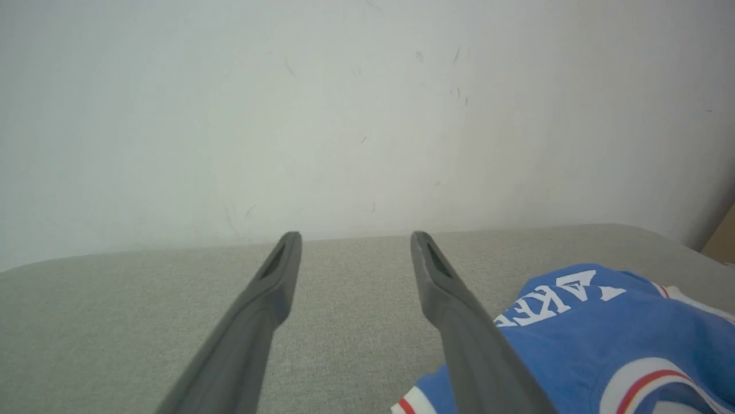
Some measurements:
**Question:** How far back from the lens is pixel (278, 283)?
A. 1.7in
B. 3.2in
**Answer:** B. 3.2in

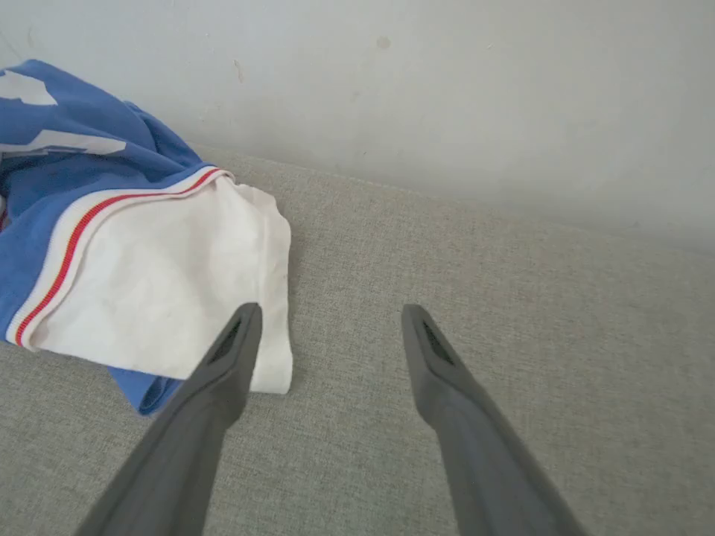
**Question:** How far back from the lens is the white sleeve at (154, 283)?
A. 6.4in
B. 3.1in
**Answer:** A. 6.4in

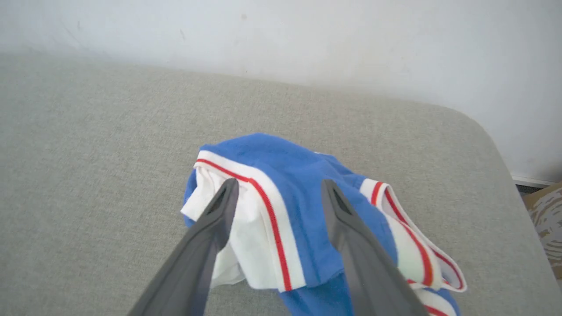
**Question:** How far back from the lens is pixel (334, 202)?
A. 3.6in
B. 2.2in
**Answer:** A. 3.6in

